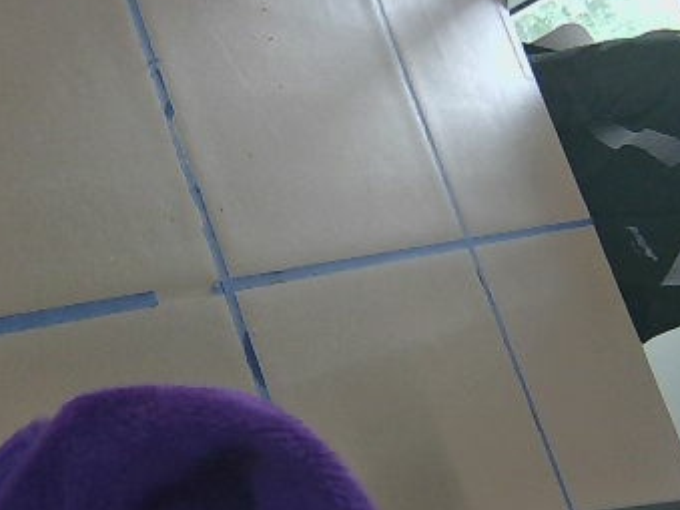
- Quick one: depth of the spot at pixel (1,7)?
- That's 57.5 cm.
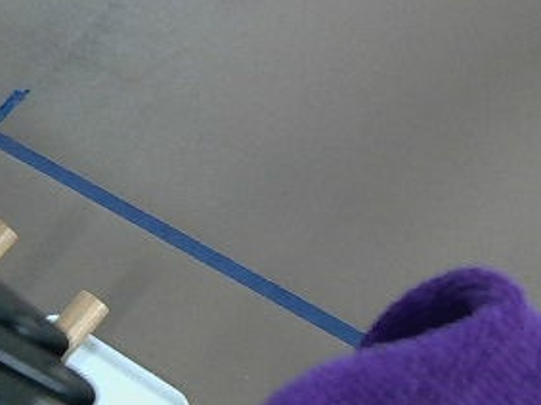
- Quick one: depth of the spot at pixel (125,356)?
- That's 49.3 cm.
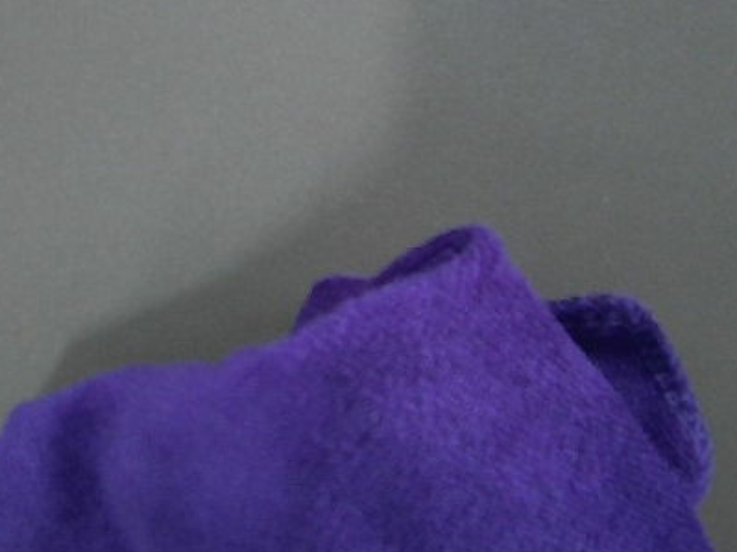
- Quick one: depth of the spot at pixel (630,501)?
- That's 12.9 cm.
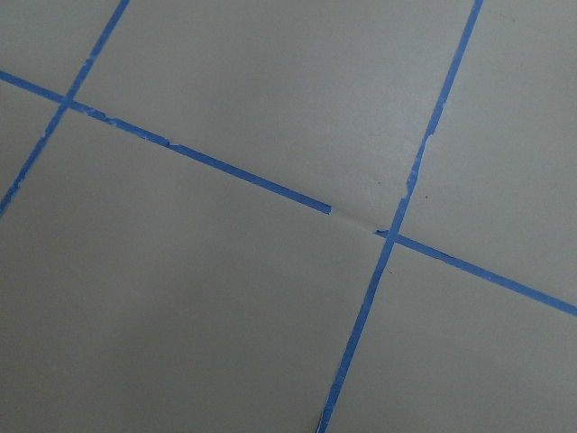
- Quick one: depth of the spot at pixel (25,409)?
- That's 39.9 cm.
